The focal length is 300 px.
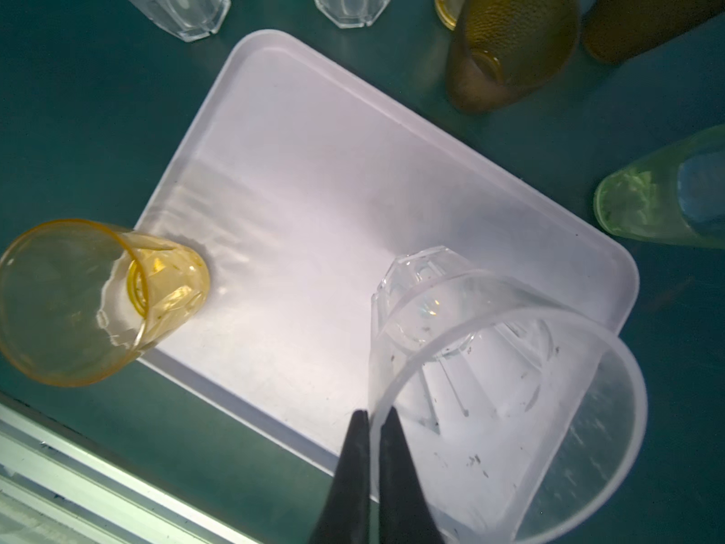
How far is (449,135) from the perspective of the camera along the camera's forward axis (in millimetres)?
250

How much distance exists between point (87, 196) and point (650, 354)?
0.503m

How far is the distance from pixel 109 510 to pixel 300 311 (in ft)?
0.725

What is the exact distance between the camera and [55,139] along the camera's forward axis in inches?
9.73

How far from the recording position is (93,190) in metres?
0.250

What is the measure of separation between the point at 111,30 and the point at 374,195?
0.251 m

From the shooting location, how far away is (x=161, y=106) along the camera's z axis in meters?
0.249

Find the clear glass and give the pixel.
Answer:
(471, 358)

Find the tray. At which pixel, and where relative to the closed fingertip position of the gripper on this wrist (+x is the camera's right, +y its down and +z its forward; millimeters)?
(306, 164), offset (-48, -131, 157)

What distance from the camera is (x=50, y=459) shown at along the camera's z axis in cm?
26.1

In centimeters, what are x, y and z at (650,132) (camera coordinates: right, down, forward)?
(25.8, -11.6, 26.6)

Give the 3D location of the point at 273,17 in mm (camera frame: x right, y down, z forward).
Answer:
(-75, -200, 248)

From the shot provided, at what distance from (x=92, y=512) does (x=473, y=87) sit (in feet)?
1.409

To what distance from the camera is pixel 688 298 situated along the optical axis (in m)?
0.274

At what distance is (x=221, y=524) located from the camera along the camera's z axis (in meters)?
0.268

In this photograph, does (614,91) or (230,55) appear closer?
(230,55)

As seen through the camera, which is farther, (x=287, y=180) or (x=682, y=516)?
(x=682, y=516)

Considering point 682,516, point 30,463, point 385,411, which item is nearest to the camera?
point 385,411

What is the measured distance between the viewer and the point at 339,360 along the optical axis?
26.4cm
